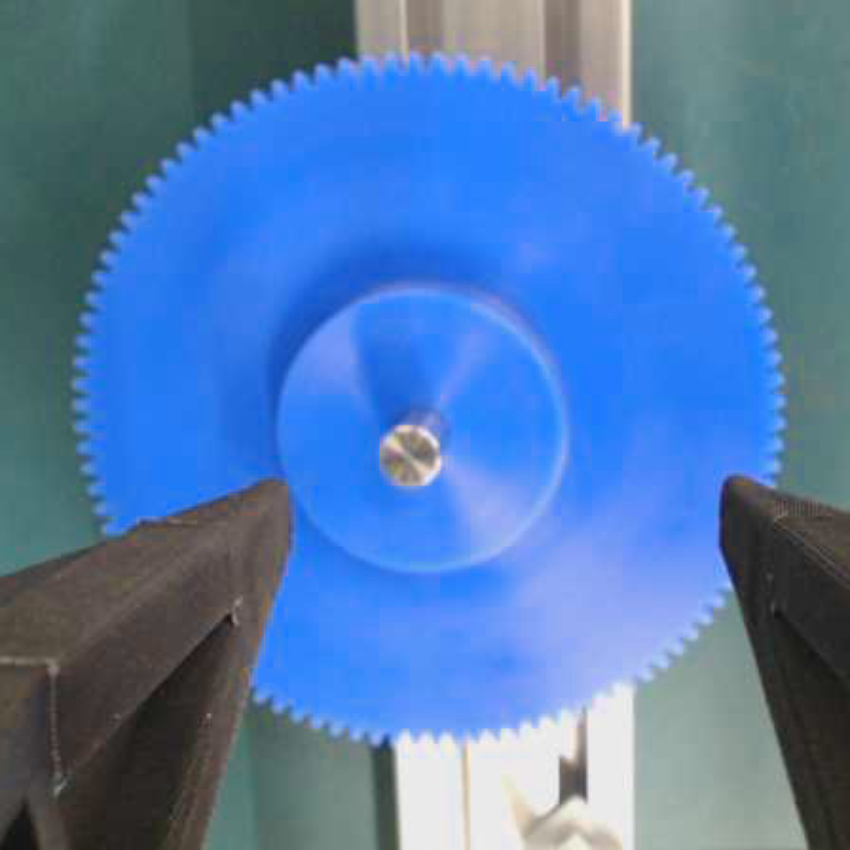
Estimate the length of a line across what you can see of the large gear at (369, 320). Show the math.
Physical size ≈ 15.0 cm
Opposite edges: (196, 131), (670, 651)
Size in the image = sqrt((670 - 196)^2 + (651 - 131)^2) = 704 px
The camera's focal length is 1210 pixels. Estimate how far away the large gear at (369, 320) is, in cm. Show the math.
Depth = focal length * physical size / size in the image = 1210 * 15.0 / 704 = 25.8 cm
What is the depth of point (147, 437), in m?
0.26
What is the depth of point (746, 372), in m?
0.26
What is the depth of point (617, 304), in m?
0.25
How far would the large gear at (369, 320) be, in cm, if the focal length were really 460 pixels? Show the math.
Depth = focal length * physical size / size in the image = 460 * 15.0 / 704 = 9.8 cm
